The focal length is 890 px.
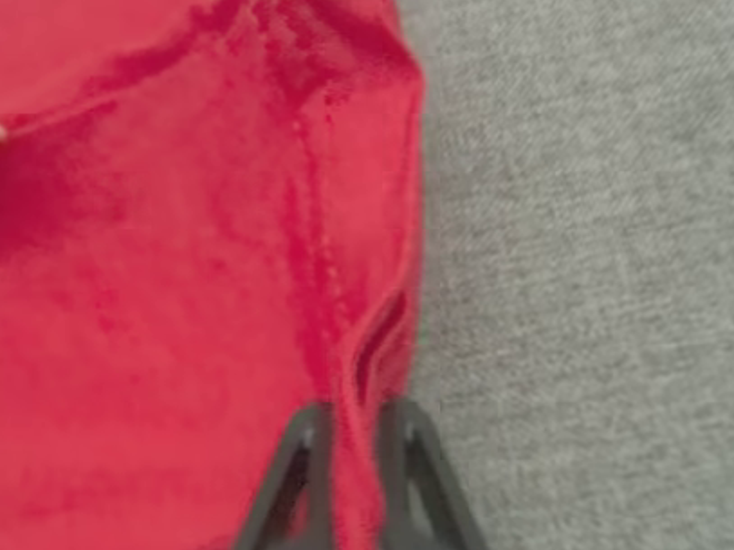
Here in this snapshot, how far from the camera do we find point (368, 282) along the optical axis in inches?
4.41

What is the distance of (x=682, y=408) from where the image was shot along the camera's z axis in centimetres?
10.3

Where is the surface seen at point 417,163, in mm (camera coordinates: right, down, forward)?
(7, -15, 121)

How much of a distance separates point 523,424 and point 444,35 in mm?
64

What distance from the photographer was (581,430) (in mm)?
103

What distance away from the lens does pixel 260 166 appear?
0.128m

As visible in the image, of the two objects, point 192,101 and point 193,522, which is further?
point 192,101

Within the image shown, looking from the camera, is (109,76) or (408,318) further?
(109,76)

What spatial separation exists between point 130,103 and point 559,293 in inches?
2.81

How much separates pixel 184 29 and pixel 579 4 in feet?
0.198

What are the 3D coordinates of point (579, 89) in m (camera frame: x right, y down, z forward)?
(0.030, -0.026, 0.129)

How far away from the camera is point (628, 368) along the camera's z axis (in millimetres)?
106

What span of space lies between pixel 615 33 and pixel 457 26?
23 millimetres

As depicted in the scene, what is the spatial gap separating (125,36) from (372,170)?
0.177 feet

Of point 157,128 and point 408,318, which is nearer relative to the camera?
point 408,318

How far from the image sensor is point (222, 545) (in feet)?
0.327

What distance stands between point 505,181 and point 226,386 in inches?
1.83

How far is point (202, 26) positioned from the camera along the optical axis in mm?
144

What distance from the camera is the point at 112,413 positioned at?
11.2cm

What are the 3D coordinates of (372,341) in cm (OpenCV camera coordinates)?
(0.1, 0.8, 10.7)

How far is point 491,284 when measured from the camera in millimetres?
115
